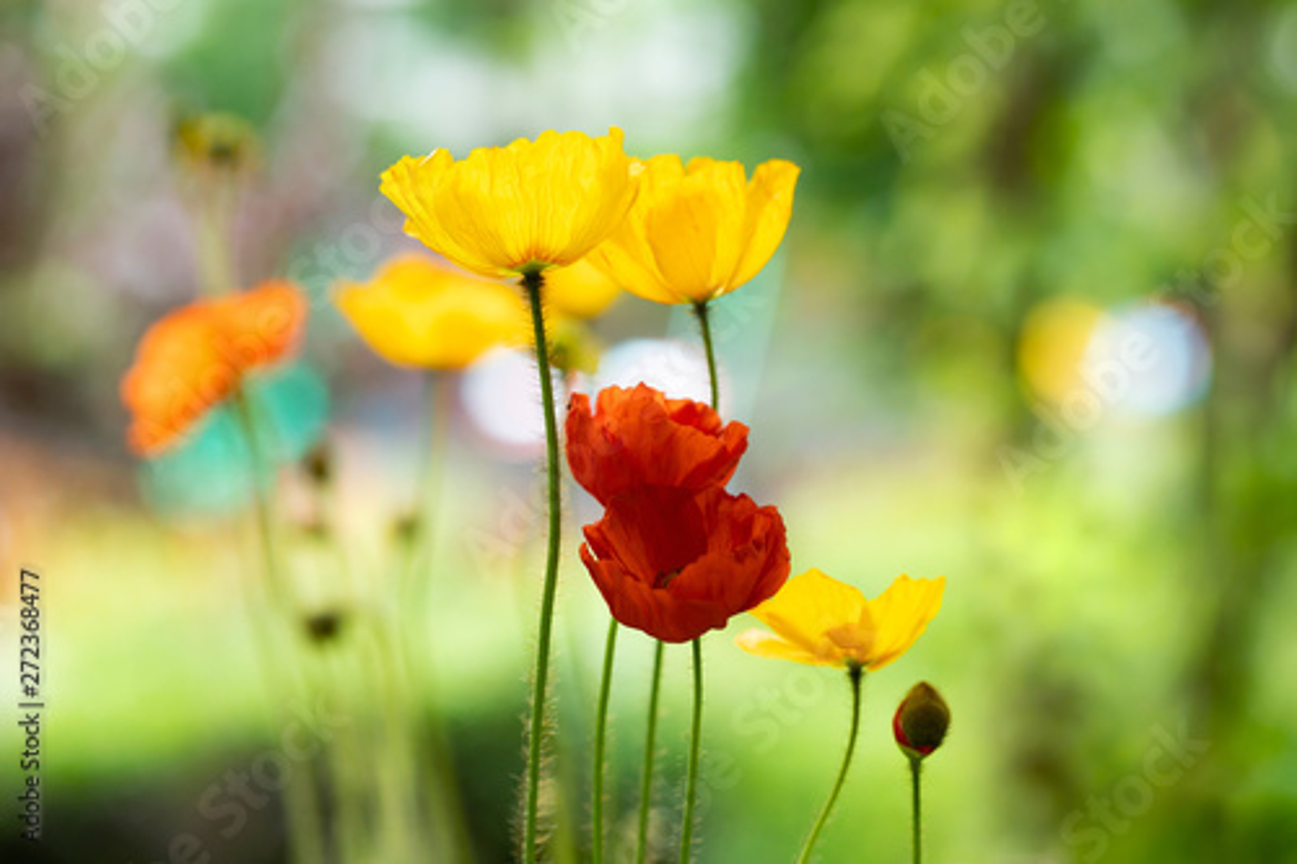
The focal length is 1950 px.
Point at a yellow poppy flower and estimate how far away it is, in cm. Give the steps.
Location: (517, 201)
Endpoints: (403, 211), (634, 190)
Size in pixels = √((634 − 403)² + (211 − 190)²) = 232 px
Actual size ≈ 7.0 cm
Distance = focal length × actual size / size in pixels = 1950 × 7.0 / 232 = 58.8 cm
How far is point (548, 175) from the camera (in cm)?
59.1
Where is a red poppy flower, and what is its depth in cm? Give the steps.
Location: (686, 559)
Endpoints: (587, 564), (787, 553)
Size in pixels = √((787 − 587)² + (564 − 553)²) = 200 px
Actual size ≈ 5.8 cm
Distance = focal length × actual size / size in pixels = 1950 × 5.8 / 200 = 56.5 cm
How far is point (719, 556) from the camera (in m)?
0.56
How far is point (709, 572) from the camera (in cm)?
56.1
